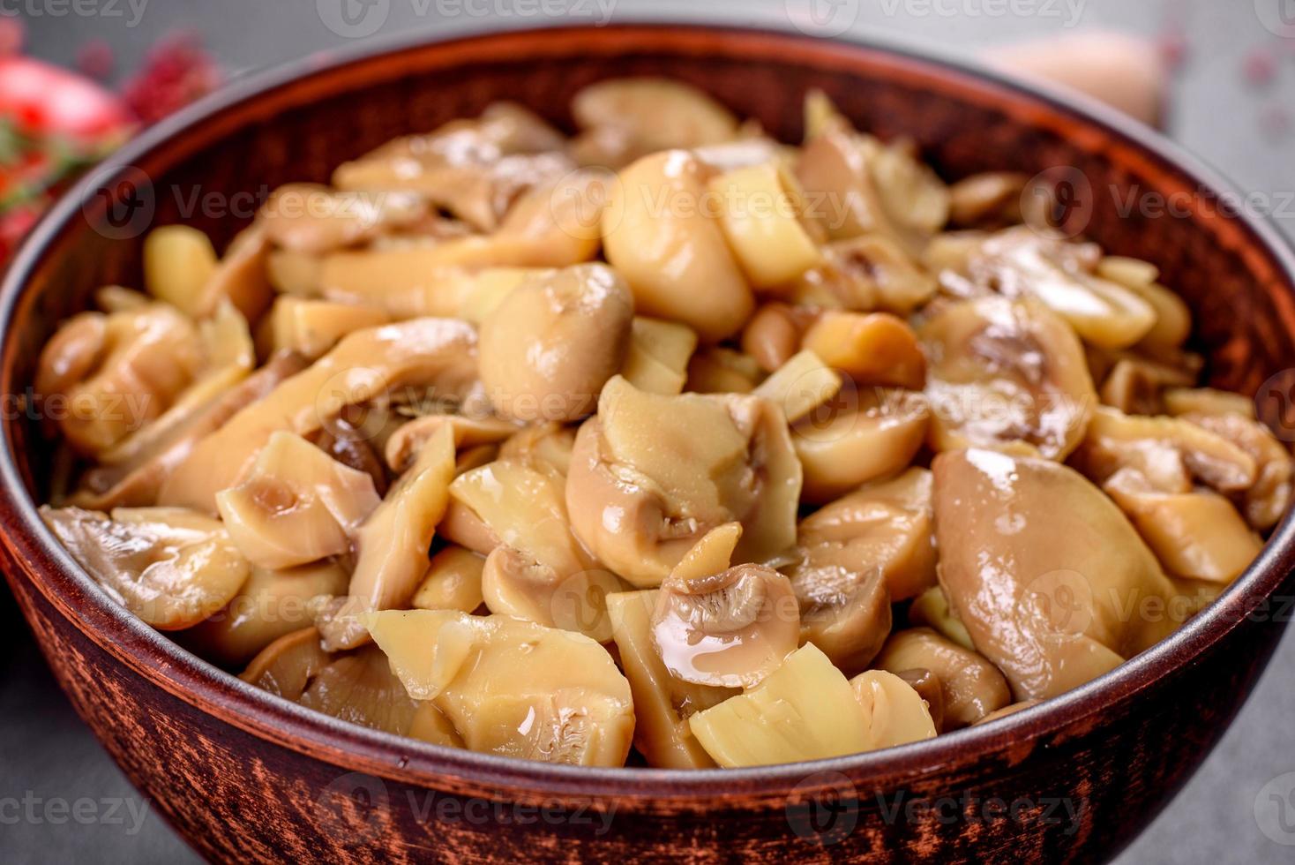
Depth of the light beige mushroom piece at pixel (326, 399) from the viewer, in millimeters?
287 mm
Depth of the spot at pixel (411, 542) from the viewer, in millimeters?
267 mm
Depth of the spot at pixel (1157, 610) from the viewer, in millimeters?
274 mm
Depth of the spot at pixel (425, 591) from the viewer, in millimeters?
268 mm
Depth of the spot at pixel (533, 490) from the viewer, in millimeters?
270 mm
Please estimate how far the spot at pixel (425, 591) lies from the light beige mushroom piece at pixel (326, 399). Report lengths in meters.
0.035 m
